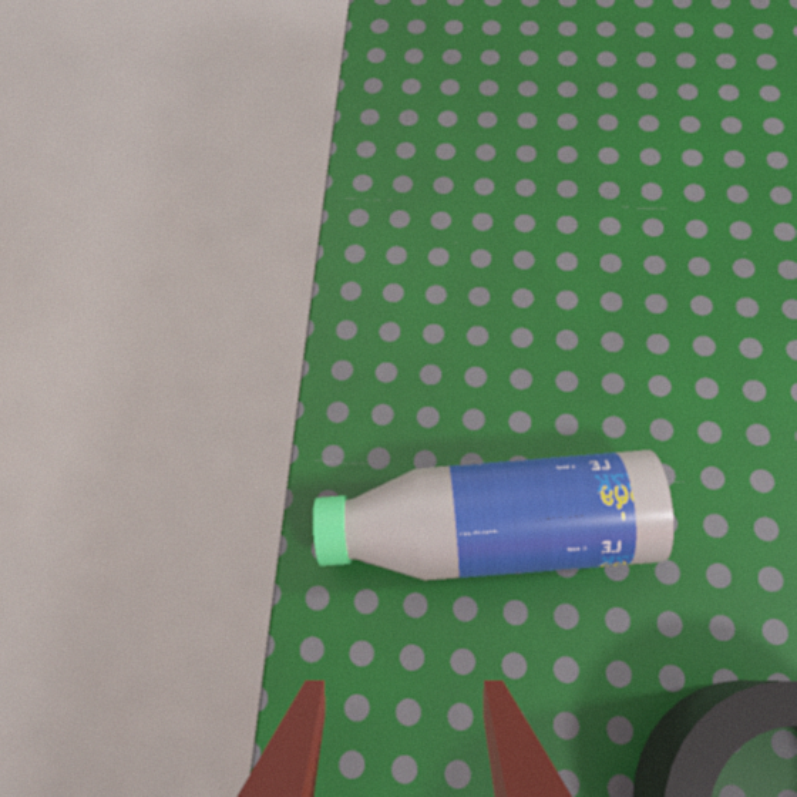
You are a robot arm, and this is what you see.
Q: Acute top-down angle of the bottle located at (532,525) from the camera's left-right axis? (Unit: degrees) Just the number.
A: 4
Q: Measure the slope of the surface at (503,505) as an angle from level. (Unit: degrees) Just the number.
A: 0
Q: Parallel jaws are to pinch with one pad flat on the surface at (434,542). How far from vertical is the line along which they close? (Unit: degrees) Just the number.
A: 31
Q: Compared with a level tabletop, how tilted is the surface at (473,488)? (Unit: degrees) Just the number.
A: 22
